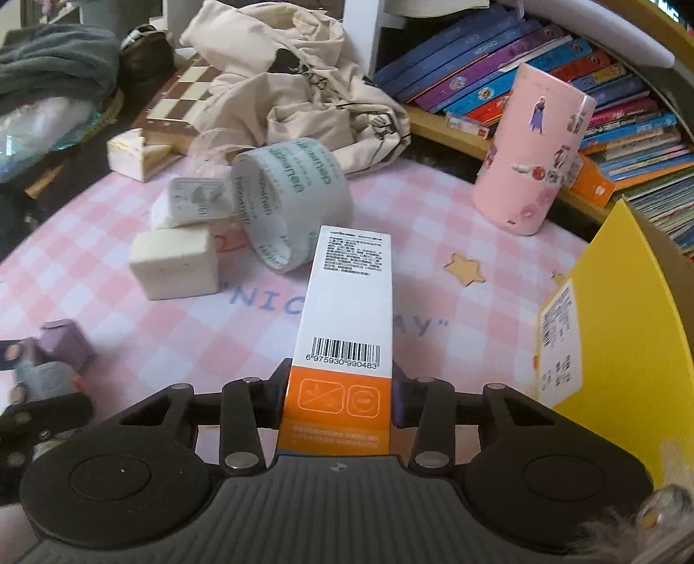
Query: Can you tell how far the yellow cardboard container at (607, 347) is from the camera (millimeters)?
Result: 118 millimeters
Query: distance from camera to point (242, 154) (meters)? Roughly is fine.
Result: 0.18 meters
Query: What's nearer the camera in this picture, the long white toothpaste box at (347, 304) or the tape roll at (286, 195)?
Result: the long white toothpaste box
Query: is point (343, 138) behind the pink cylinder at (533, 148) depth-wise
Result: yep
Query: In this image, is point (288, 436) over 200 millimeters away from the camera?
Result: nope
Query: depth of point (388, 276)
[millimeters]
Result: 143 millimeters
